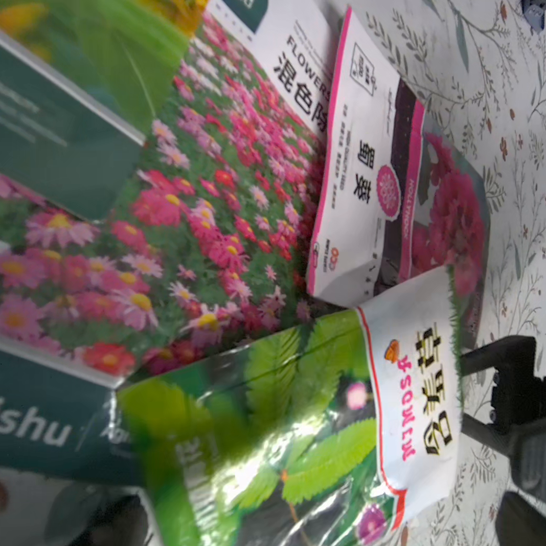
### In the wrist view, how should the gripper be shifted to sit in line with the pink-daisy packet near (148, 229) in cm?
4.6 to the left and 6.3 up

### After a 0.9 centimeters push forward along its pointing axis, is the end effector still shy of the green mimosa packet near (291, 462)?
yep

### Along the gripper's pointing direction, would the pink-daisy packet near (148, 229) lie beyond a 2 centimeters advance?
yep

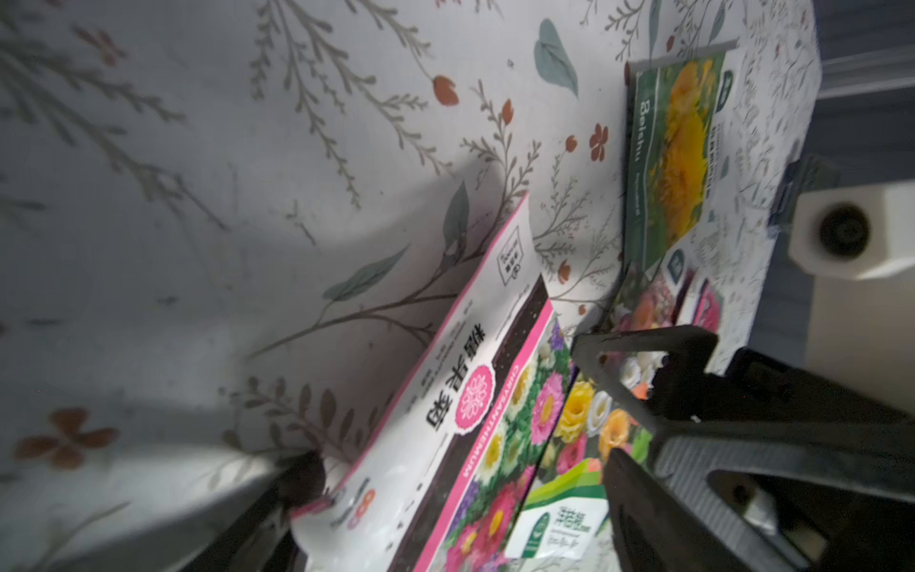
### In the wrist view, how should the gripper be shifted to sit in line with the yellow flower in cm?
14.5 to the right and 6.8 up

### After a 30 centimeters push forward along its pointing axis, is the end effector still shy of the yellow flower?
nope

### Along the gripper's pointing direction, would the pink-banded packet lie beyond a 1 centimeter advance?
yep

